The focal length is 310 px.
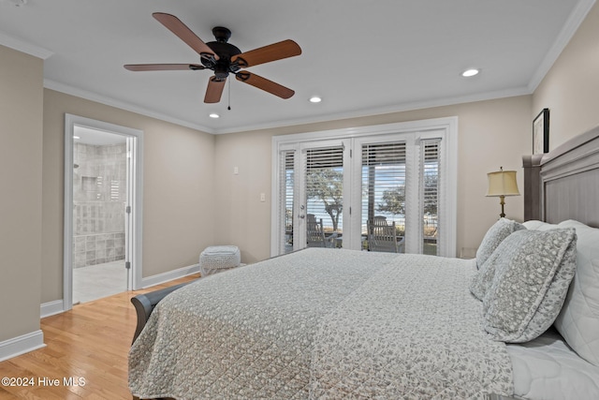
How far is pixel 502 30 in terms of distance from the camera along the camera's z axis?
2176mm

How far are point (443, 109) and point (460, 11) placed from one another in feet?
6.03

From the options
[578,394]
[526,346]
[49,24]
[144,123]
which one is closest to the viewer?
[578,394]

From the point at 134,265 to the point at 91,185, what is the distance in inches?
119

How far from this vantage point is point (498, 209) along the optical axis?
337 cm

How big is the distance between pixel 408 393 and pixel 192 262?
174 inches

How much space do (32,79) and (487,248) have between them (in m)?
3.63

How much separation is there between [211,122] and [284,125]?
115 centimetres

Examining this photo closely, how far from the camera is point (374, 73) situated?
292cm

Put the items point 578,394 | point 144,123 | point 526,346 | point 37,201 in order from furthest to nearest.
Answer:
point 144,123, point 37,201, point 526,346, point 578,394

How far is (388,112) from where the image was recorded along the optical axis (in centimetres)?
398

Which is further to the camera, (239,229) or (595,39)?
(239,229)

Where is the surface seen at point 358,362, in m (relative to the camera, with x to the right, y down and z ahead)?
(0.21, 0.58, 1.10)

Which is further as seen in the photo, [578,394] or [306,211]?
[306,211]

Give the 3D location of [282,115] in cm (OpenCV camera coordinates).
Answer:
(-25, -121, 441)

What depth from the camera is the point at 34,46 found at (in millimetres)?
2426

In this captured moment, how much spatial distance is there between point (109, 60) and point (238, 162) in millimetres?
2576

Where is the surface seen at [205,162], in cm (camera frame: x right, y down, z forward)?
(-158, -63, 513)

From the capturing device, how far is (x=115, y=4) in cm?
191

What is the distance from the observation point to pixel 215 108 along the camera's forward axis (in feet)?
13.3

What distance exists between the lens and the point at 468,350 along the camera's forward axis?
1010 millimetres

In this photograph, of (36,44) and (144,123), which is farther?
(144,123)

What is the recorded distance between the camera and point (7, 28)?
7.21 ft
